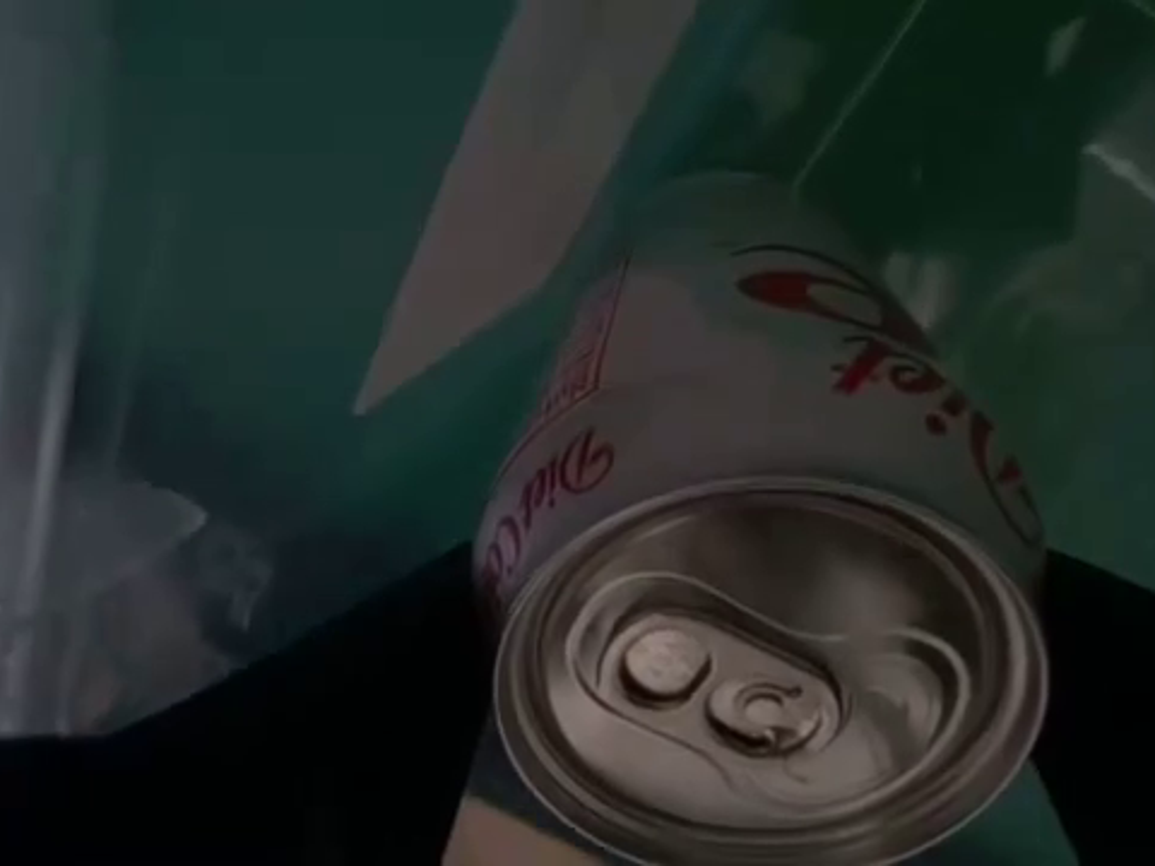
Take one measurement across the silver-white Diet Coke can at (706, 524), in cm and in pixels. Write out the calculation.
Real size ≈ 6.4 cm
Edge pixels: (482, 524), (1038, 524)
Size in pixels = 1038 - 482 = 556 px
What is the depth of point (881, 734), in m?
0.09
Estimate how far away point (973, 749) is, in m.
0.09
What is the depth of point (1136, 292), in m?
0.17
